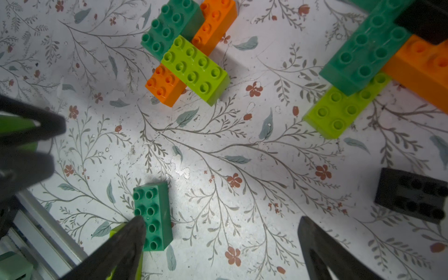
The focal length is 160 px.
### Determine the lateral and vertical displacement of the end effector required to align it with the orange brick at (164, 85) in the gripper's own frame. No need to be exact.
It's 7 centimeters left and 6 centimeters up.

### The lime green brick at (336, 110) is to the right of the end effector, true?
Yes.

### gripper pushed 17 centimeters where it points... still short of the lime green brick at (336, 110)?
No.

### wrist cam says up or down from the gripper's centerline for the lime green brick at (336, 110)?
Nudge it up.

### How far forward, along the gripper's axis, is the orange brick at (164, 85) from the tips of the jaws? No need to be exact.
Something like 12 centimeters.

